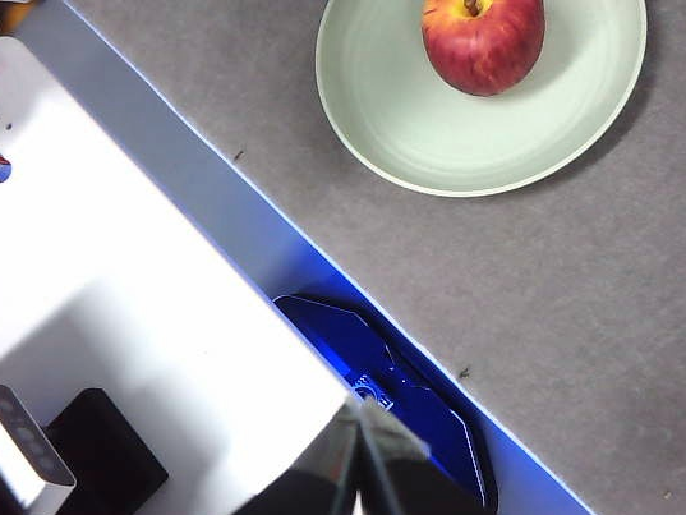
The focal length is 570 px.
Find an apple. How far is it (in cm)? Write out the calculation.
Pixel: (484, 42)
Opposite edges: (426, 48), (541, 48)
Size in pixels = 541 - 426 = 115 px
True size ≈ 6.4 cm
Depth = focal length · true size / size in pixels = 570 · 6.4 / 115 = 31.7 cm
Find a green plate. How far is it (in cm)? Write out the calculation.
Pixel: (452, 142)
Opposite edges: (321, 99), (627, 99)
Size in pixels = 627 - 321 = 306 px
True size ≈ 18.7 cm
Depth = focal length · true size / size in pixels = 570 · 18.7 / 306 = 34.8 cm
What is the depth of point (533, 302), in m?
0.351
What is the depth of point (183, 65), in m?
0.432
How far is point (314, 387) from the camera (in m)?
0.373
